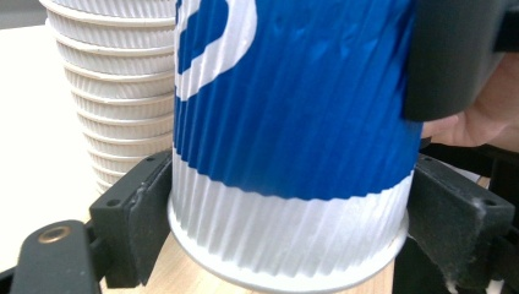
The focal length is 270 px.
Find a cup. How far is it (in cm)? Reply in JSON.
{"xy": [296, 139], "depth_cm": 5.2}
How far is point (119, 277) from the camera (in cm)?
6.7
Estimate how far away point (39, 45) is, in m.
0.387
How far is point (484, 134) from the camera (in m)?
0.164
